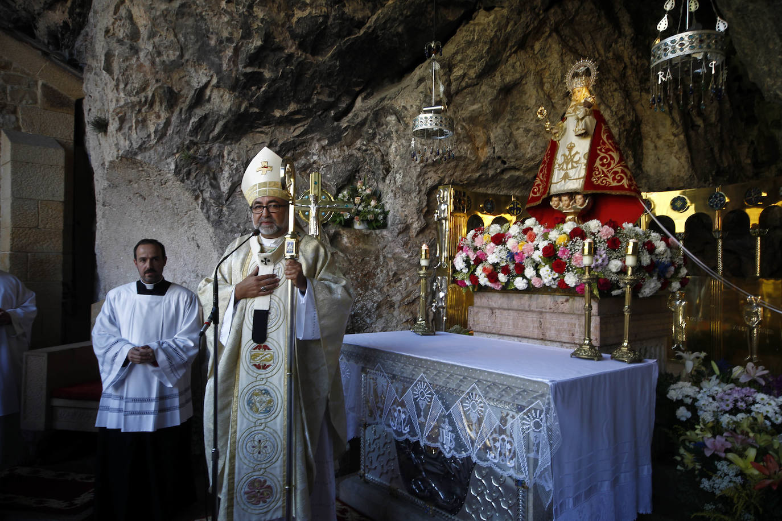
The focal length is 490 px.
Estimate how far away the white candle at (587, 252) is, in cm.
318.9
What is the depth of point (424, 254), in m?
4.559
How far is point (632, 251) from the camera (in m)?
3.133
